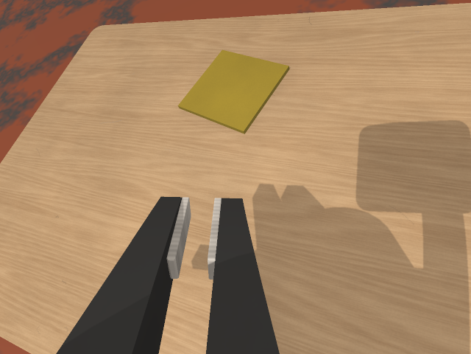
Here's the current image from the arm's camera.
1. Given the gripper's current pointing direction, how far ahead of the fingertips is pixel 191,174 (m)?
0.076 m
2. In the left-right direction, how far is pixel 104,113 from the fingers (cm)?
9.5 cm left
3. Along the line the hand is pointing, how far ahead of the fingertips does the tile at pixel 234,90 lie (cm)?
12.5 cm
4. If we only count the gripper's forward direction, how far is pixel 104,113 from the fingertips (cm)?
14.3 cm
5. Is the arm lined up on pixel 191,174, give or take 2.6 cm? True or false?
False
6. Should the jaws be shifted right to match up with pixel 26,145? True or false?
False
